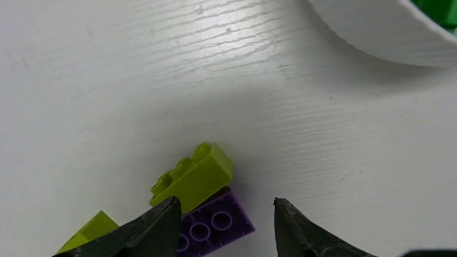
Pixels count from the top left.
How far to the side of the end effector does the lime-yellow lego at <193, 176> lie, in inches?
Just about 0.7 in left.

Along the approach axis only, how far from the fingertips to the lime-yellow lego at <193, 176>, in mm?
21 mm forward.

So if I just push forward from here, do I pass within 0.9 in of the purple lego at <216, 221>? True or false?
False.

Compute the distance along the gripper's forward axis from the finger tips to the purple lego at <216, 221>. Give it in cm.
About 1.3 cm.

